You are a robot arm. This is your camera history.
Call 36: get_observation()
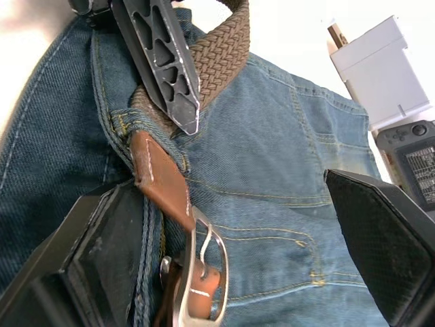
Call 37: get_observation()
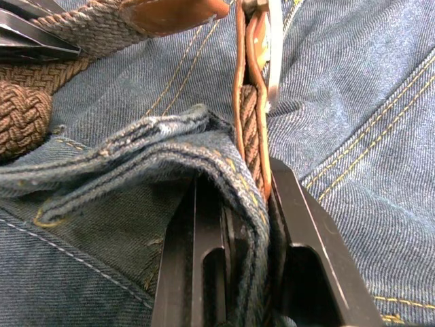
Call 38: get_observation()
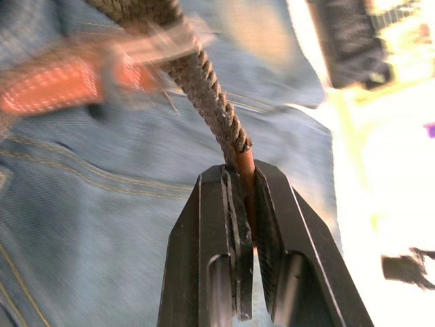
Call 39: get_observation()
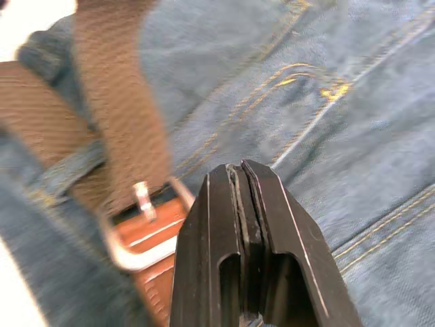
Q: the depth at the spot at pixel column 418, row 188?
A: about 151 mm
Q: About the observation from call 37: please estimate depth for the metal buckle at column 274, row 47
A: about 77 mm
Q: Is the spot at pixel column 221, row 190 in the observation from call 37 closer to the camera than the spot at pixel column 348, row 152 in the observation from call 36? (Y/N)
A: Y
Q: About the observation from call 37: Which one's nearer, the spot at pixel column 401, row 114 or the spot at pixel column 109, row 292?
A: the spot at pixel column 109, row 292
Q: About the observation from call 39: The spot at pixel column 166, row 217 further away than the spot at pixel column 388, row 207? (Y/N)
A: N
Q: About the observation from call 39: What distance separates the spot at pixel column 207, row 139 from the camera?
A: about 172 mm
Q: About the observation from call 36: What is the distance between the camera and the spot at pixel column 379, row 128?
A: about 582 mm
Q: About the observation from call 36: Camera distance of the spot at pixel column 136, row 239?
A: about 84 mm
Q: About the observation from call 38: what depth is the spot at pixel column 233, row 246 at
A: about 64 mm
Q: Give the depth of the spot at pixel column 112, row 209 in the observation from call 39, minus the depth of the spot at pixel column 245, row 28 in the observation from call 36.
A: -40 mm
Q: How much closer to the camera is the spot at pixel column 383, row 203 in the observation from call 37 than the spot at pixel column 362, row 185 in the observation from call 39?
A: 56 mm
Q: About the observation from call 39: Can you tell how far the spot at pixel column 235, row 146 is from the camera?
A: about 167 mm
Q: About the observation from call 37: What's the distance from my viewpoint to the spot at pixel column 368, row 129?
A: about 109 mm
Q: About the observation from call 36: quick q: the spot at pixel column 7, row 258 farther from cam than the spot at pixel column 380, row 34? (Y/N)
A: N
